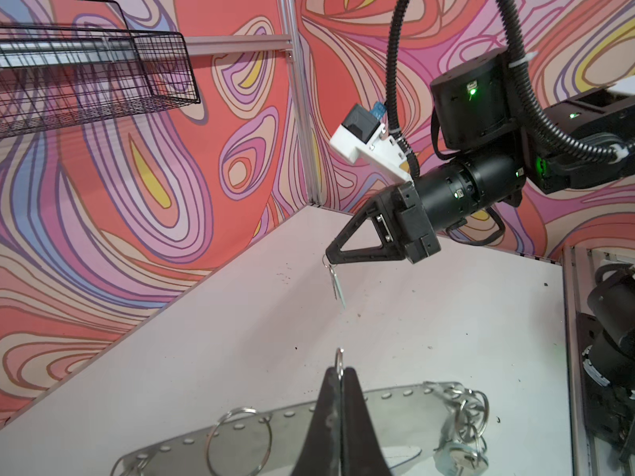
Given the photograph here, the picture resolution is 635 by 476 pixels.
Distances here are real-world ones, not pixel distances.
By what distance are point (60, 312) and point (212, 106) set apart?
48.3 cm

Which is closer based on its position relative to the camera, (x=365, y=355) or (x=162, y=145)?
(x=365, y=355)

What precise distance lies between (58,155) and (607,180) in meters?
0.726

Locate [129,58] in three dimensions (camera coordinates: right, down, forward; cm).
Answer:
(-32.5, -29.3, 48.9)

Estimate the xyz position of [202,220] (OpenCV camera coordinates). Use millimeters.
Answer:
(-281, -41, 688)

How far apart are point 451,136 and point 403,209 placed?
79mm

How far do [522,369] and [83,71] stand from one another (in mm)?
826

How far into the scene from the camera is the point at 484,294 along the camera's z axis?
0.499 meters

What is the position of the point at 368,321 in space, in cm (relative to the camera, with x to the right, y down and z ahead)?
(9.8, 14.6, 49.7)

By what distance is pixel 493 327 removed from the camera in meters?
0.443

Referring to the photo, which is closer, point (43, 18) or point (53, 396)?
point (43, 18)

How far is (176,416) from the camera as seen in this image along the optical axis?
1.387 ft

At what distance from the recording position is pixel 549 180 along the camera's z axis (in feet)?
0.697

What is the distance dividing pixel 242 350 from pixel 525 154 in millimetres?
496

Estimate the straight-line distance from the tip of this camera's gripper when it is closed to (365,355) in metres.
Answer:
0.384

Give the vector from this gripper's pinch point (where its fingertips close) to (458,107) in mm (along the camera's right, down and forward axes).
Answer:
(114, -155, 123)

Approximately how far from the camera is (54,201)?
1.587 ft

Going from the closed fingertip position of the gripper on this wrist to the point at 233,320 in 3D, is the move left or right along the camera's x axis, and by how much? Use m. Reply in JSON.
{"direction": "left", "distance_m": 0.174}

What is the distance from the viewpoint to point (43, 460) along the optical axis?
0.410 metres

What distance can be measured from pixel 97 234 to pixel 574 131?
70.6cm

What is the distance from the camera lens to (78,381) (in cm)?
50.6

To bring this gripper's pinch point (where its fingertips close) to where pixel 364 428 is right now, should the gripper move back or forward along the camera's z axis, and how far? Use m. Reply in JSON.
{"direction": "back", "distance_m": 0.028}

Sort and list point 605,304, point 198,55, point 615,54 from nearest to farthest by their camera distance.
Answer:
point 605,304
point 615,54
point 198,55

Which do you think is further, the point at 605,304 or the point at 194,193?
the point at 194,193

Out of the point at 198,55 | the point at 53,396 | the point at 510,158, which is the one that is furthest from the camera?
the point at 198,55

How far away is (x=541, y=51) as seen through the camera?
0.448m

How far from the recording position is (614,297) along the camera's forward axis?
0.298 meters
